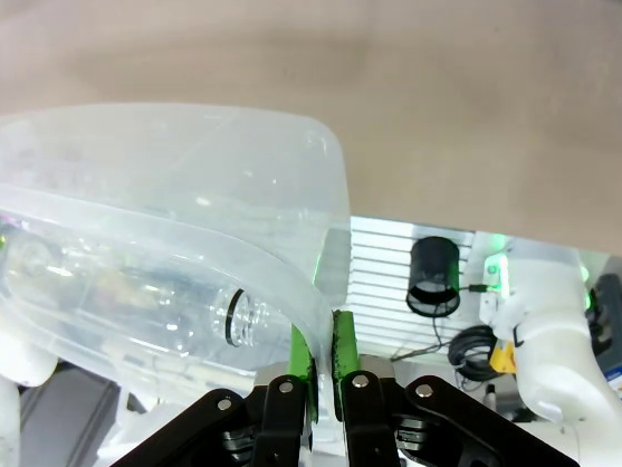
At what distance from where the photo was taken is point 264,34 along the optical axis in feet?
1.086

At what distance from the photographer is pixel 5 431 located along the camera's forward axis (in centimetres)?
48.1

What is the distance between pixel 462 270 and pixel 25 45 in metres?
0.713

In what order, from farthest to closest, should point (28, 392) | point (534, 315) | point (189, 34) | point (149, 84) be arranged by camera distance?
point (28, 392)
point (534, 315)
point (149, 84)
point (189, 34)

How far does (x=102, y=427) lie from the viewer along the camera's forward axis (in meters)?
2.620

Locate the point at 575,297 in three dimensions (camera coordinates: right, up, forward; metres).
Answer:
(0.359, -0.084, 0.463)

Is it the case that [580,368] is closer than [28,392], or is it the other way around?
[580,368]

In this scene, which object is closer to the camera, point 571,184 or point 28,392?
point 571,184

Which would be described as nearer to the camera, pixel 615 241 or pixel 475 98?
pixel 475 98

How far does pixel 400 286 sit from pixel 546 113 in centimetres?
44.7

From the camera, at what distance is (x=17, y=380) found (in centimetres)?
48.0

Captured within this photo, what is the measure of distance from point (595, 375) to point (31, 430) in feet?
12.038

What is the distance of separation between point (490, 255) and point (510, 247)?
36 millimetres

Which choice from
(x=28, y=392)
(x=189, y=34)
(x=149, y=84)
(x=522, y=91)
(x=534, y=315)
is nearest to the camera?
(x=522, y=91)

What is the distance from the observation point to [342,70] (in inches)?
13.35

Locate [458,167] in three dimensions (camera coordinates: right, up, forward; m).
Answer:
(0.142, 0.065, 0.371)

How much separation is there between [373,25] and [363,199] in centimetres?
18.2

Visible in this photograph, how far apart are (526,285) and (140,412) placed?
3.246 ft

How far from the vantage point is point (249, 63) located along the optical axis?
0.354 m

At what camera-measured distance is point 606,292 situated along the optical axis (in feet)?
4.693

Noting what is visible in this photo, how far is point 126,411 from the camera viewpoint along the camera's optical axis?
95.5 cm

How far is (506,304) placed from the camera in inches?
20.68

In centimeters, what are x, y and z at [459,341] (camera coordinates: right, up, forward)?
(29.3, -21.1, 74.4)
